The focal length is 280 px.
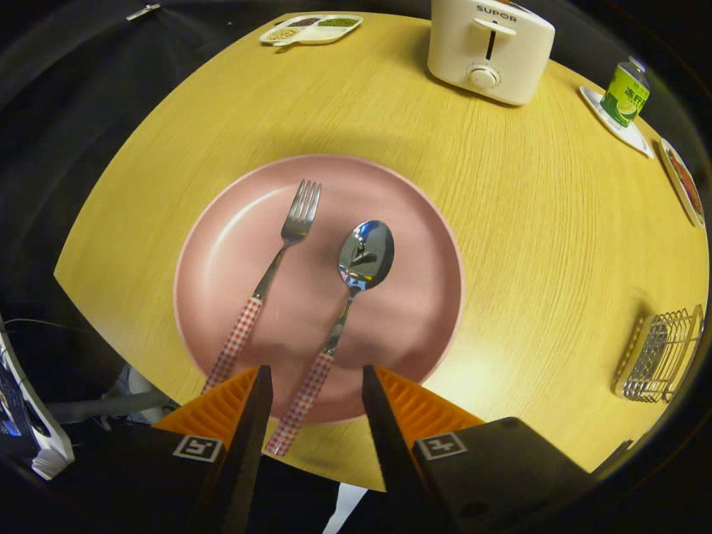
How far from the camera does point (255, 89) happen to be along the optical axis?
276mm

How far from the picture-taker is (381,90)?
259 mm

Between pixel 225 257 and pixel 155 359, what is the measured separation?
13.1 centimetres

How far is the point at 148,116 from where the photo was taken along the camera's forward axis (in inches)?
11.28

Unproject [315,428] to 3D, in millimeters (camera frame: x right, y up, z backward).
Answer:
(-25, -136, -172)

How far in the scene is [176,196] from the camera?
23.5 cm

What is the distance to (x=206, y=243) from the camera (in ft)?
0.645

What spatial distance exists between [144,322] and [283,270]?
6.04 inches

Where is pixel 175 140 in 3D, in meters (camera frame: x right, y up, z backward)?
(-0.218, 0.183, -0.261)

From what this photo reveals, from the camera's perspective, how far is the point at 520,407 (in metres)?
0.162

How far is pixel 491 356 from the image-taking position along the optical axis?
0.177m

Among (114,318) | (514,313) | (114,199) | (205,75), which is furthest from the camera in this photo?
(205,75)

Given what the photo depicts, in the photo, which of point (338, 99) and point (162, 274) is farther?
point (338, 99)

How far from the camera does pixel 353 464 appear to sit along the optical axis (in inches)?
6.38

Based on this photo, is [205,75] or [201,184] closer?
[201,184]

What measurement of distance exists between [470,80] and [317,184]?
0.220 m

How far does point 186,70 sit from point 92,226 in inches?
28.74

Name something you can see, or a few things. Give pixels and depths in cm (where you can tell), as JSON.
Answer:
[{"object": "white toaster", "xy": [490, 43]}, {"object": "pink plate", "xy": [415, 226], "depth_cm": 19.3}, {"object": "wire cutlery holder", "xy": [663, 355]}, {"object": "fork", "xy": [272, 273], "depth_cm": 19.5}, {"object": "spoon", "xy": [337, 320], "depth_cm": 18.5}, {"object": "green bottle", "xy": [626, 94]}]
